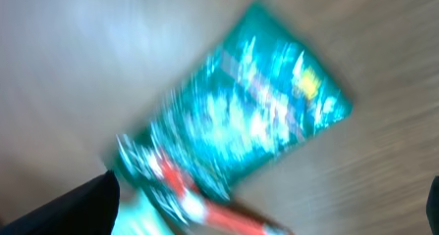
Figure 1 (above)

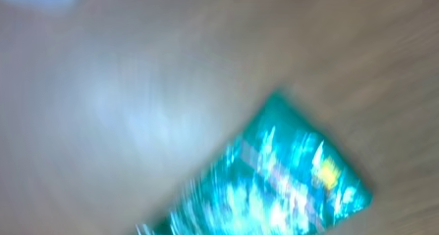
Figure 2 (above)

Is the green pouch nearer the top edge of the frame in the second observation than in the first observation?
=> No
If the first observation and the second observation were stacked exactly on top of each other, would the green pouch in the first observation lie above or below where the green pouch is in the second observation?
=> Above
